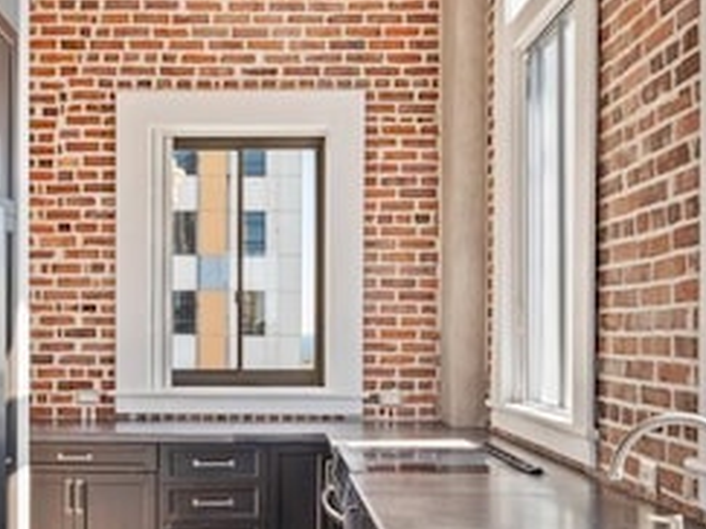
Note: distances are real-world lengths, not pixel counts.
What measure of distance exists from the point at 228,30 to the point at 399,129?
953 mm

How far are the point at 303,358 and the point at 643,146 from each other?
2687 mm

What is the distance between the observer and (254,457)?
4.62 m

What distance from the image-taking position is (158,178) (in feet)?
17.3

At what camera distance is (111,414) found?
5203mm

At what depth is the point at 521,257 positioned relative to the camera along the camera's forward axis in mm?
4589

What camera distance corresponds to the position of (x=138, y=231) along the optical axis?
17.1ft

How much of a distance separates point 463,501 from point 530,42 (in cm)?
224

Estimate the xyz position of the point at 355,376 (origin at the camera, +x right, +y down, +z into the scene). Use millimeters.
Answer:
(7, 539, 5269)

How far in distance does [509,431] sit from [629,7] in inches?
75.6

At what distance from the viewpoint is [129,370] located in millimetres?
5181

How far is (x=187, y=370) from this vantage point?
532 centimetres

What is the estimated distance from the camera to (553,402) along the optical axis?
4256mm

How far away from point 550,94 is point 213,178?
5.78 feet

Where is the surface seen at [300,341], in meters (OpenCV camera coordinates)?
(-0.26, 0.38, 5.38)

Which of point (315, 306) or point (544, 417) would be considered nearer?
point (544, 417)

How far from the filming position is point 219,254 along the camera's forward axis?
17.7ft

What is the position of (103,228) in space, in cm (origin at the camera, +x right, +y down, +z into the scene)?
(-121, -17, 524)

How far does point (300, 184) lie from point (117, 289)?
1.03m

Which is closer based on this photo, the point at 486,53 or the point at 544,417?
the point at 544,417
